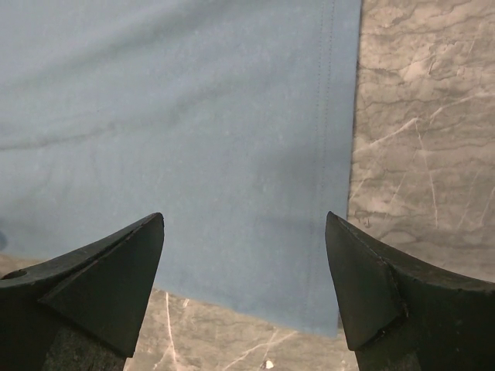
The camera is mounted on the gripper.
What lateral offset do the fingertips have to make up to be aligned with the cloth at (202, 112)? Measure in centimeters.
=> 3.5cm to the left
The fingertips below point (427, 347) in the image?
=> no
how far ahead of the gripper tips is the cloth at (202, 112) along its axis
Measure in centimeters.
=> ~10.9cm
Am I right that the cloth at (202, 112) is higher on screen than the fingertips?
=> yes
